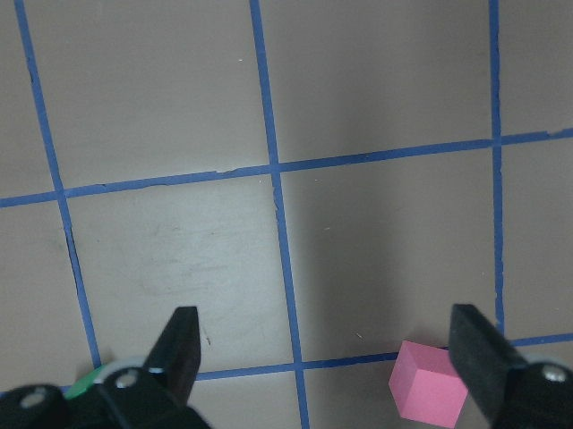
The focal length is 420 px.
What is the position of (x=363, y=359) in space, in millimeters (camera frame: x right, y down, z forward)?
(83, 174, 495)

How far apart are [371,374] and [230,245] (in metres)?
0.228

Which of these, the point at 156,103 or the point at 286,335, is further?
the point at 286,335

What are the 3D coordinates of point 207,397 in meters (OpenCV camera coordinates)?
(-0.104, 0.222, 0.504)

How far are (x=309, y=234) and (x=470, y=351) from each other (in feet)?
1.119

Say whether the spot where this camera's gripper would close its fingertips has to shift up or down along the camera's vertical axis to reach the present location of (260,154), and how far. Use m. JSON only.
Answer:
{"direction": "up", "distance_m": 0.102}

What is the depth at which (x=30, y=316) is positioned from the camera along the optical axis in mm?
485

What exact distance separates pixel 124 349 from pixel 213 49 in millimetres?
354

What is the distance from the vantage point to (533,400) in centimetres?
8.8

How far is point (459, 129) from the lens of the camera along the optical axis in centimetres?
44.4

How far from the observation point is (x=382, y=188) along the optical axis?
456 mm

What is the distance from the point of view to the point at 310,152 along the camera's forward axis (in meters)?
0.448

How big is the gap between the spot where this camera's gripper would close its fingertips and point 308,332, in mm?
344

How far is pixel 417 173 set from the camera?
45.2cm

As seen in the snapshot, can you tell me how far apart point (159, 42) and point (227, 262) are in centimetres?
24.2

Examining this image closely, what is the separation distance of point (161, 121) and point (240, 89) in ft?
0.296

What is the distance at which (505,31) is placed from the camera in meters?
0.425

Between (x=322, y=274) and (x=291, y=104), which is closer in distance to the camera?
(x=291, y=104)

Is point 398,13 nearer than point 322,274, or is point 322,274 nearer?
point 398,13

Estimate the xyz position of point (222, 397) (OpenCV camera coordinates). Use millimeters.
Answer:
(-86, 222, 504)

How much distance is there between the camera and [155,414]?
8.1 centimetres

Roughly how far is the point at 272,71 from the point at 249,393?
37.2 centimetres

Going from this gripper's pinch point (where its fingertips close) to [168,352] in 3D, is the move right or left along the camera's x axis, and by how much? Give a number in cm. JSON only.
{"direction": "left", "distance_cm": 4.5}

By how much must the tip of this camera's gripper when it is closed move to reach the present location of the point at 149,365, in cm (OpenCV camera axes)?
(-4.9, 0.1, -5.1)

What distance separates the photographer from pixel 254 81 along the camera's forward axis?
43.4 centimetres
